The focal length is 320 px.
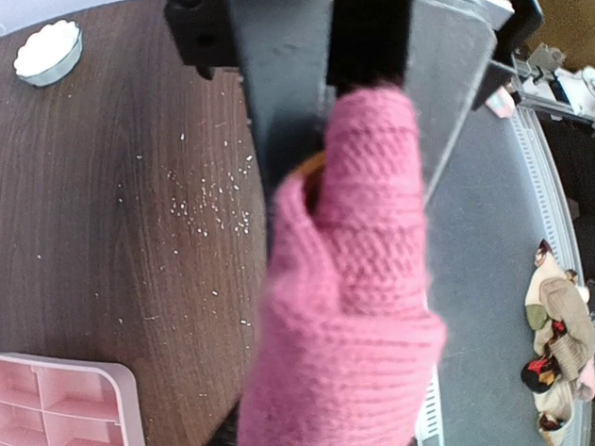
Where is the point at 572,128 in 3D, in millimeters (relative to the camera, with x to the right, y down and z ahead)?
(928, -330, 763)

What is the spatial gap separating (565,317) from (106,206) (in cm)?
77.4

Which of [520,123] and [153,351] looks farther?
[520,123]

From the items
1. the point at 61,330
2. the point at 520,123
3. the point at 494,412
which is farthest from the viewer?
the point at 520,123

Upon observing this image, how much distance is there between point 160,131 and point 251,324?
30.0cm

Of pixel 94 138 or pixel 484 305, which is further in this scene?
pixel 484 305

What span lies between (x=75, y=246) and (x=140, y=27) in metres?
0.407

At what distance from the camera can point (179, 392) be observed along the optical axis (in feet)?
1.121

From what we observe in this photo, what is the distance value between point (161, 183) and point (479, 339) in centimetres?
53.0

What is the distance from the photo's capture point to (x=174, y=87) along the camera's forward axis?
445 millimetres

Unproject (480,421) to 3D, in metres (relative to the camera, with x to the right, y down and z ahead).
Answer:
(0.299, 0.322, 0.389)

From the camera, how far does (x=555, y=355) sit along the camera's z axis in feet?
1.340

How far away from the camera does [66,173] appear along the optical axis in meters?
0.382

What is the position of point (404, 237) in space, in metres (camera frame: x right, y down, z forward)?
(0.016, 0.002, 0.047)

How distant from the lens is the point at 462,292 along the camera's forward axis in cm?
43.7

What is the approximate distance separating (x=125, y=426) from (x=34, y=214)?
324 mm

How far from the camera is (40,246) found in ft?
1.148

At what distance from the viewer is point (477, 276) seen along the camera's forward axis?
44.8cm

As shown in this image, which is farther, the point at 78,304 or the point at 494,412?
the point at 494,412

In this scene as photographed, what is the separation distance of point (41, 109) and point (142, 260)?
33.7 centimetres

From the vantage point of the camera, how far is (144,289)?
367mm

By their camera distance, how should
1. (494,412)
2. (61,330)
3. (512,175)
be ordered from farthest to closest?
(512,175), (494,412), (61,330)

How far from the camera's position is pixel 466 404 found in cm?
39.3
